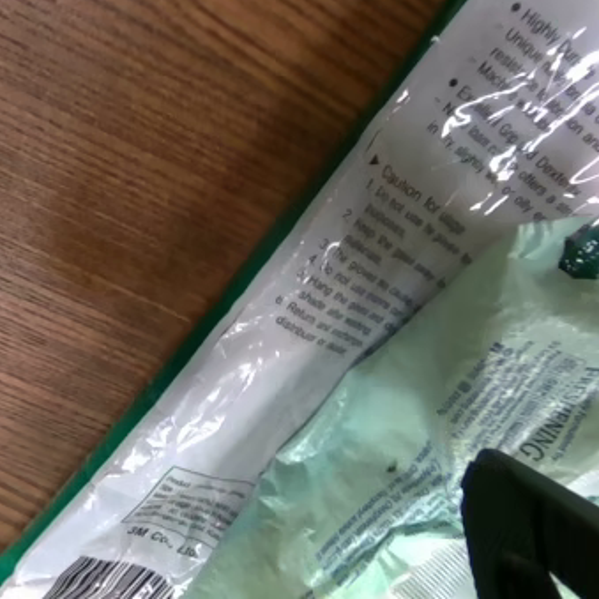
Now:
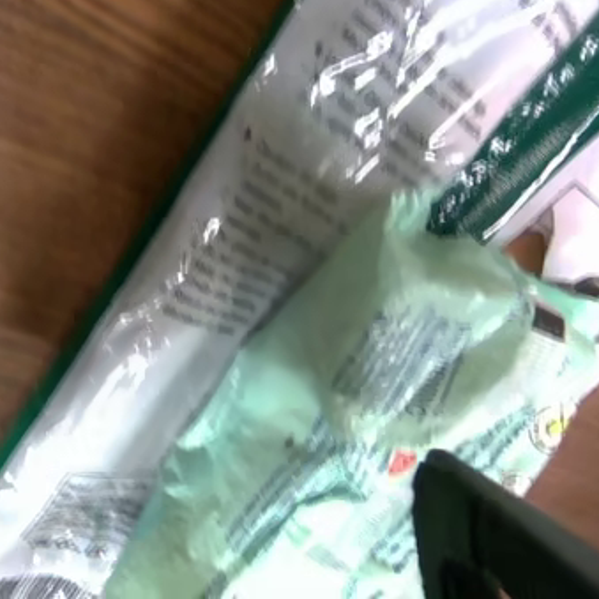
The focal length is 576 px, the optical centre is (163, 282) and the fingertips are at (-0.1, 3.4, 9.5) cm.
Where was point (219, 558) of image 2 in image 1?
[309, 574]
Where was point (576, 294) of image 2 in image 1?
out of view
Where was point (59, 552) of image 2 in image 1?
[153, 543]
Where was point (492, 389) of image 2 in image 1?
out of view
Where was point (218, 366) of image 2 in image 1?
[326, 385]
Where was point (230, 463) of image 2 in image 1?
[329, 482]
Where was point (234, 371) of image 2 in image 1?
[341, 391]
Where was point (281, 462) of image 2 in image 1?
[382, 486]
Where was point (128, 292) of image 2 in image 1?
[244, 301]
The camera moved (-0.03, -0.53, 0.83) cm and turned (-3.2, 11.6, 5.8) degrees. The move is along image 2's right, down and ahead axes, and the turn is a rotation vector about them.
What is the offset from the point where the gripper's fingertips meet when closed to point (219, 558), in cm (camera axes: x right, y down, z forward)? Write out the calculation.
In image 1: (309, 574)
Lens distortion: small
Without the rotation = (309, 574) rotated by (3.2, -11.6, -5.8) degrees = (213, 516)
Shift in y = 516 - 558 = -42 px
Pixels from centre = 516 - 282 = 234 px
Depth = (focal length * move down - pixels from centre * move ahead) / shift = (576 * (-0.53) - 234 * 0.83) / (-42) = (-305.28 - 194.22) / (-42) = -499.5 / (-42) = 11.9 cm
Right of the camera = (x - centre x) * depth / focal length = (219 - 163) * 11.9 / 576 = 1.2 cm
Down from the camera = (y - centre y) * depth / focal length = (558 - 282) * 11.9 / 576 = 5.7 cm
Offset = (right, down, depth) - fingertips = (1.2, 5.7, 11.9) - (-0.1, 3.4, 9.5) = (1.3, 2.3, 2.4) cm
If I closed now, would that point be between the fingertips? no
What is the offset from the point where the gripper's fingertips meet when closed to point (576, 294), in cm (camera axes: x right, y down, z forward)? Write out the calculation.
In image 1: out of view, so can't triangulate
Depth by eye: about 13.1 cm
Right of the camera = (x - centre x) * depth / focal length = (576 - 163) * 13.1 / 576 = 9.4 cm
Down from the camera = (y - centre y) * depth / focal length = (294 - 282) * 13.1 / 576 = 0.3 cm
Offset = (right, down, depth) - fingertips = (9.4, 0.3, 13.1) - (-0.1, 3.4, 9.5) = (9.5, -3.1, 3.6) cm
If I closed now, would that point be between the fingertips? no
